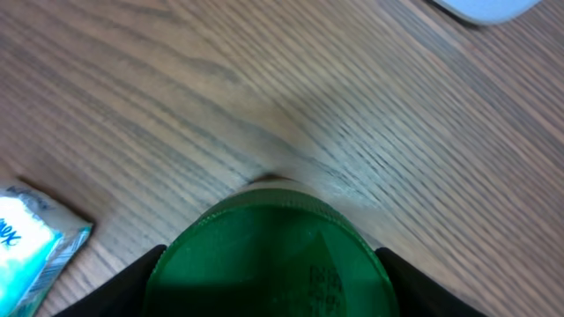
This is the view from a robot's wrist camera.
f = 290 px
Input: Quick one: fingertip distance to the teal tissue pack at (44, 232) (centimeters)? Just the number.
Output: 11.3
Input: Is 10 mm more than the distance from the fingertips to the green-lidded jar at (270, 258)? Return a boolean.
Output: false
